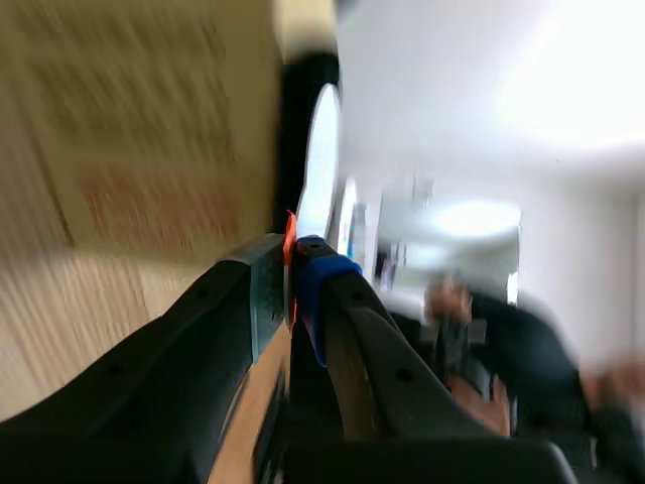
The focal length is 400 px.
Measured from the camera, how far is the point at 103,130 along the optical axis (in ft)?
0.487

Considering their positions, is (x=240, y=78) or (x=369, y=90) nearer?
(x=240, y=78)

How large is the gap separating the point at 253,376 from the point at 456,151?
1.882 m

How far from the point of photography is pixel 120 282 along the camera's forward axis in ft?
0.743

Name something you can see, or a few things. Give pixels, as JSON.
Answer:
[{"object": "thin orange-red handle", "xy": [289, 243]}]

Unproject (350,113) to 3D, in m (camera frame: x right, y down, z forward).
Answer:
(0.106, -0.634, 1.977)

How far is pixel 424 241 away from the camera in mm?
2453

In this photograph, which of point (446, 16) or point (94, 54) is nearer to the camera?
point (94, 54)

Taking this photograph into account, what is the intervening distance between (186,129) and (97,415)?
0.109 m

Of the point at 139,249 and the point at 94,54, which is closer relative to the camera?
the point at 94,54

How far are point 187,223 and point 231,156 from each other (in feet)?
0.126

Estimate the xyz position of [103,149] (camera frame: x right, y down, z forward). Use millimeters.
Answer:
(-88, -35, 153)

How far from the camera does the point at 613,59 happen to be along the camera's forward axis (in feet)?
4.216

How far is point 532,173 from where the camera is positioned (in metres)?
2.180

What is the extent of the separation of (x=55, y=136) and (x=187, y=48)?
2.81 inches

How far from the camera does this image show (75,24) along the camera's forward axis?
0.421 feet

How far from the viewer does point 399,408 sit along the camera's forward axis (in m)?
0.060

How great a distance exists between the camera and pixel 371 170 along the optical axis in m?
2.501
